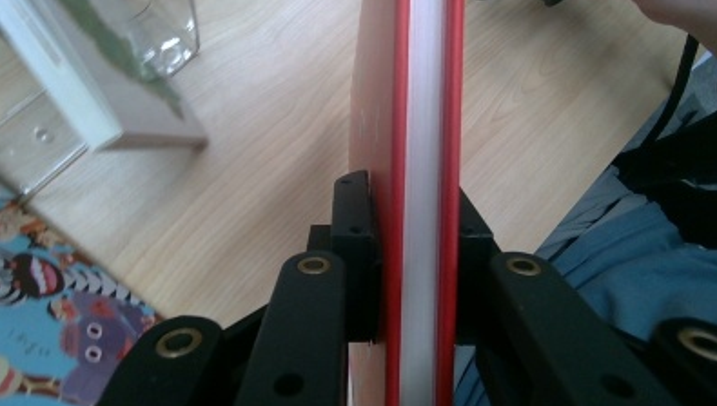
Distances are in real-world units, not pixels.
Q: How much is the distance from the point at column 39, row 265 to the point at column 345, row 154? No need to be exact.
A: 222 mm
Q: I want to know how far the point at column 289, row 289 is from the camera. No need to be exact.
A: 70 mm
Q: For this image, determine the depth of the point at column 481, row 232. No need to be exact.
A: 82 mm
Q: Distance to the point at column 345, row 154 exceeds distance to the point at column 31, row 35 by how much? No need to be exact.
A: 177 mm
Q: Which lies at the greater depth: the point at column 39, row 265 or the point at column 51, row 91?
A: the point at column 39, row 265
Q: How far is the point at column 668, row 249 from where the picture was taken? No need to be exact.
A: 403 mm
Q: Roughly how far is the point at column 289, row 289 from the point at column 481, row 232 in the actual scene? No need to be exact.
A: 41 mm
